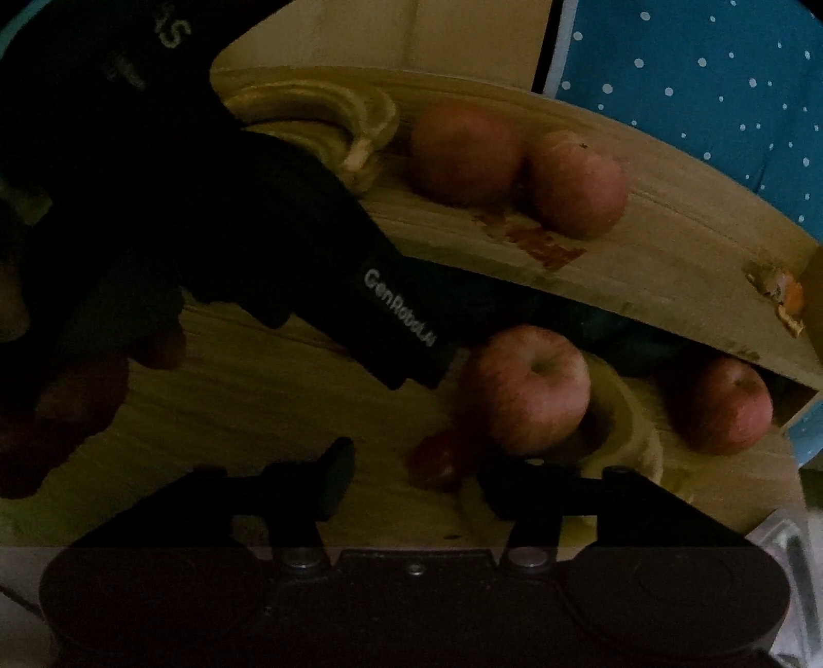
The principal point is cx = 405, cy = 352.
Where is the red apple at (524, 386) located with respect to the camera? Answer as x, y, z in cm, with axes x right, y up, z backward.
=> 4.6, -1.4, -16.0
